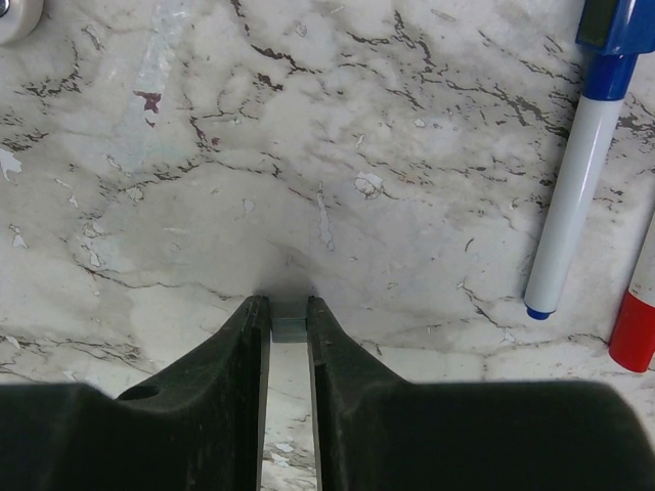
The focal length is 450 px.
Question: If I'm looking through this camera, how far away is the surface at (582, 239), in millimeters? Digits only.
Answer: 139

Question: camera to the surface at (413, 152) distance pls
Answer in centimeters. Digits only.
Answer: 12

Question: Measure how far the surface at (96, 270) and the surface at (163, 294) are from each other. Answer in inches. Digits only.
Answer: 1

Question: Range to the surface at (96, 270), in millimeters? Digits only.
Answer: 141

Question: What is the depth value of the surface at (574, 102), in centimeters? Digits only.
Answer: 11

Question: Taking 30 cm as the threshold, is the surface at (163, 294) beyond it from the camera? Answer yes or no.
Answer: No

